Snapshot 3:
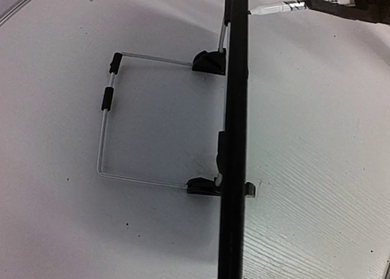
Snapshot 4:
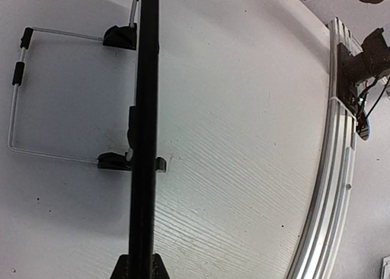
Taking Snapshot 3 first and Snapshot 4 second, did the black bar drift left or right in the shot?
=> left
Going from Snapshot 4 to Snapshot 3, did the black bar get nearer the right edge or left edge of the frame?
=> right edge
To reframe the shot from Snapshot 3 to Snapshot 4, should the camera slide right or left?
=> right
